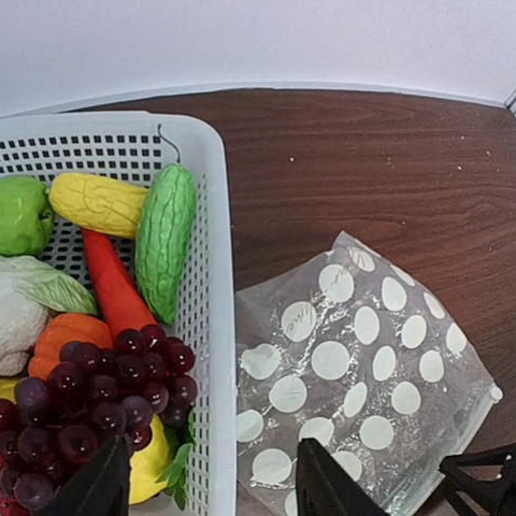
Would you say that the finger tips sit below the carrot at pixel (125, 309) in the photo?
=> Yes
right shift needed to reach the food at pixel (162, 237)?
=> No
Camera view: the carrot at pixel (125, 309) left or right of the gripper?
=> Left
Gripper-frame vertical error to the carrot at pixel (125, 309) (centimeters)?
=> Down by 5.4 cm
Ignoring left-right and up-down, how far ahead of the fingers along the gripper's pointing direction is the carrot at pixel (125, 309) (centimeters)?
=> Approx. 17.3 cm
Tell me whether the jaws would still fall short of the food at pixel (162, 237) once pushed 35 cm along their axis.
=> No
